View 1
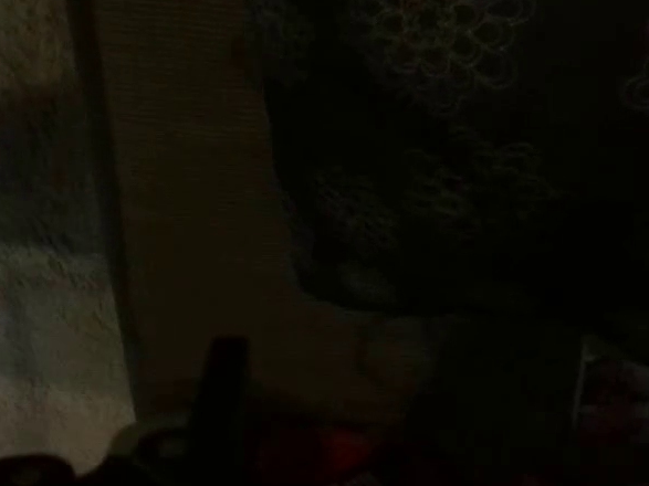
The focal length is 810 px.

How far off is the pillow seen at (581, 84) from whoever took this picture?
36.9 cm
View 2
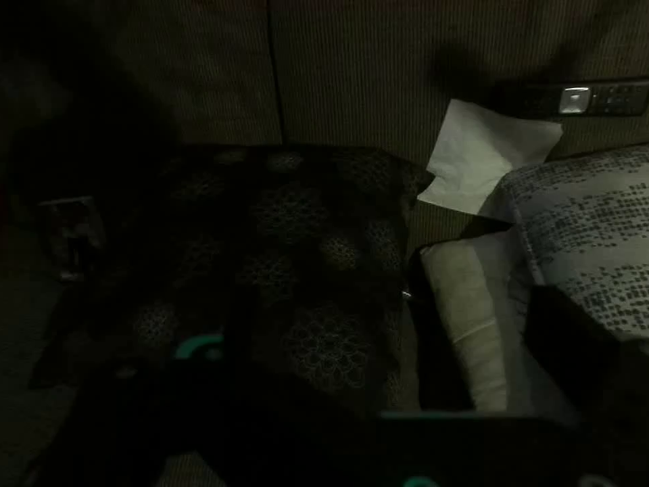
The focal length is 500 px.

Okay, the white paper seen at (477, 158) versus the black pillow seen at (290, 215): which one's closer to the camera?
the black pillow
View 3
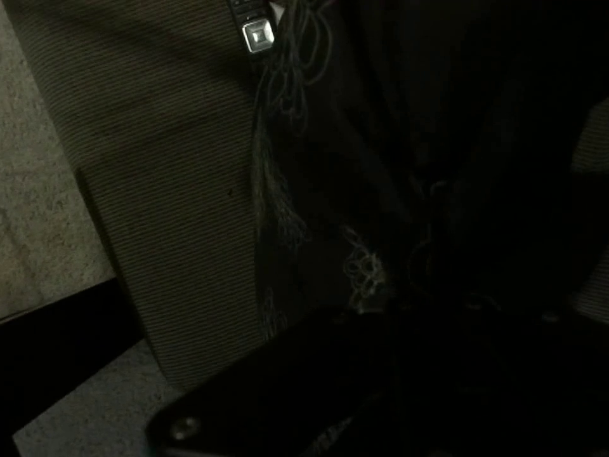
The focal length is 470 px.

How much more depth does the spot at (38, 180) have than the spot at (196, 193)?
44.5 cm
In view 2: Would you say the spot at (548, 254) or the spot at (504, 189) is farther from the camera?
the spot at (504, 189)
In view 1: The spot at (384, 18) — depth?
38.8 cm
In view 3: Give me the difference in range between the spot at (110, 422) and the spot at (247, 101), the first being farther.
48.3 cm
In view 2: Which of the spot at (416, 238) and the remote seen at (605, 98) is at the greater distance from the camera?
the spot at (416, 238)
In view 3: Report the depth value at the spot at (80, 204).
103.4 cm
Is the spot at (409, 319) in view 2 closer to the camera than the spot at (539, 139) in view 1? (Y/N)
N
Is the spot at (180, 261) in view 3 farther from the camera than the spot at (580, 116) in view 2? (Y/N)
N
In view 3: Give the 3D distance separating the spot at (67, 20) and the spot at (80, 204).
52.9 cm
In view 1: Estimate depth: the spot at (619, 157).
38.5 cm
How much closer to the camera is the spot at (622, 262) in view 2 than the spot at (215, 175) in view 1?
10.4 cm
